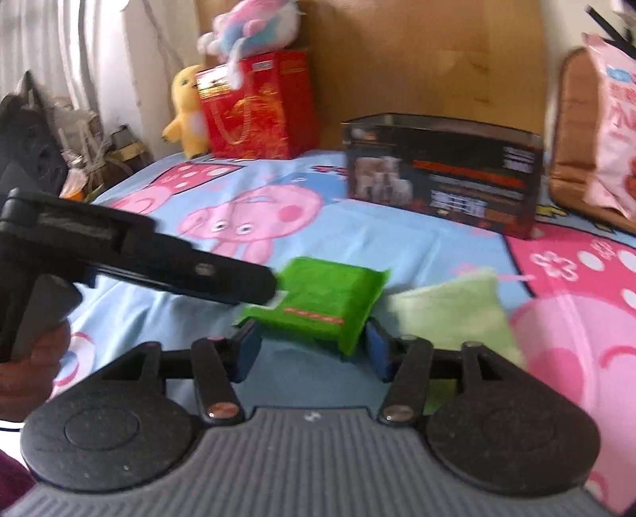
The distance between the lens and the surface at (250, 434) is 50 millimeters.
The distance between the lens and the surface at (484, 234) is 219 millimeters.
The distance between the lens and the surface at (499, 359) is 72 millimeters.
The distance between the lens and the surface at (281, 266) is 219 millimeters.
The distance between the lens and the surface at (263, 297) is 128 millimeters.
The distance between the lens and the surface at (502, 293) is 161 millimeters.
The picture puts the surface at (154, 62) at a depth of 591 millimeters.
